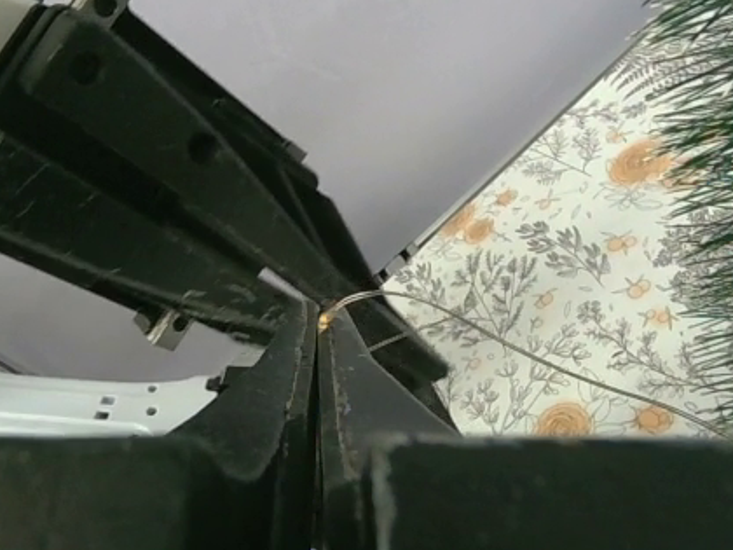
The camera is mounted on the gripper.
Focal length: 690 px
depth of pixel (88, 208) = 6.0 inches
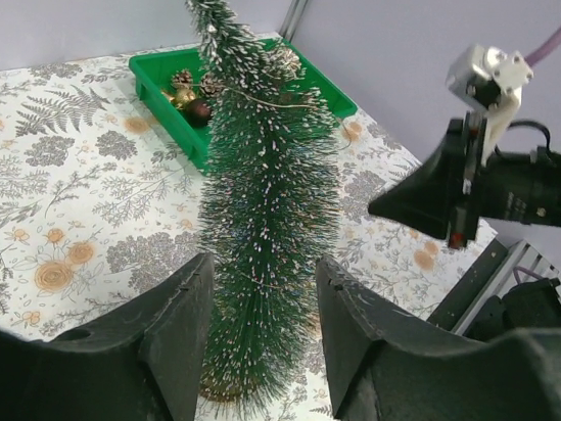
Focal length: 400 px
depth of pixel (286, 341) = 13.2 inches
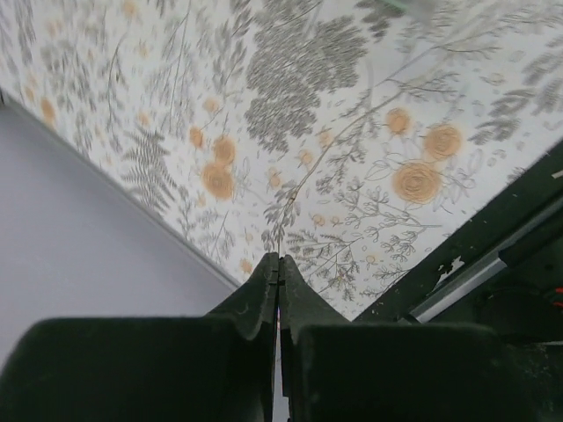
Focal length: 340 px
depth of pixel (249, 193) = 15.5 inches
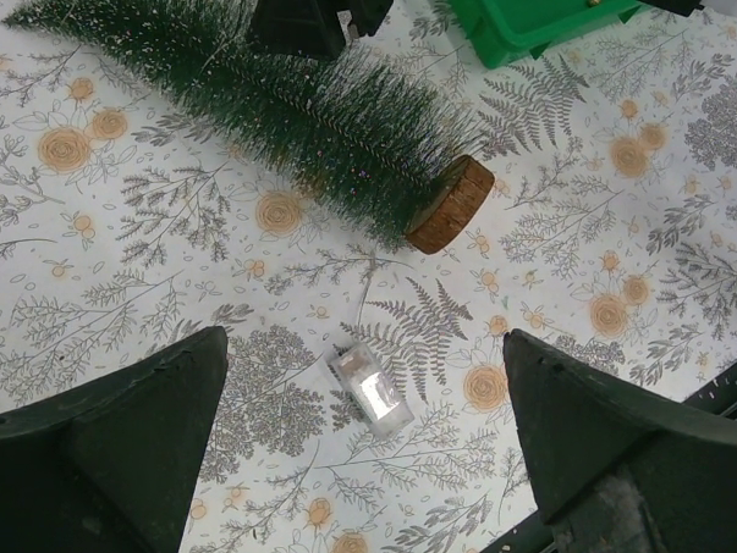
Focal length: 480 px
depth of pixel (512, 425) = 16.6 inches
